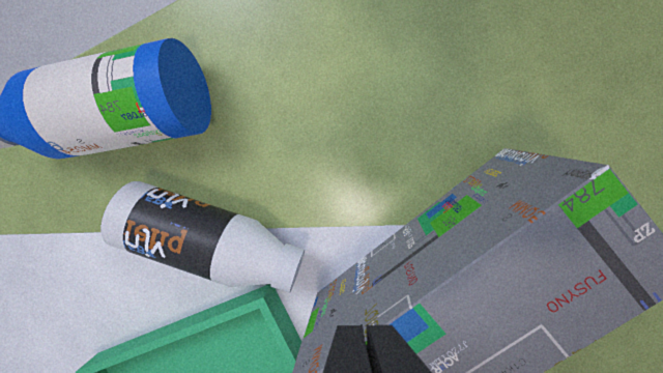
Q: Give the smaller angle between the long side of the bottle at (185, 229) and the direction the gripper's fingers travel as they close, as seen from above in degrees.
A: 18
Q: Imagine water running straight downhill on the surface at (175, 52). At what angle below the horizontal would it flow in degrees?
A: 90
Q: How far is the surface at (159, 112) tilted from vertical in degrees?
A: 59
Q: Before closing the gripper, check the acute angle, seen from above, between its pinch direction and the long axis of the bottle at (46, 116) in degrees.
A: 9
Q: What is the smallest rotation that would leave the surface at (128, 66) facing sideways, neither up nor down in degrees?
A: 66
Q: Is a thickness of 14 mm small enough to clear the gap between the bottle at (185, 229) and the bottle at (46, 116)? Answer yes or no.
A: Yes
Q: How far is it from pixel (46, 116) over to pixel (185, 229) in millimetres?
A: 100
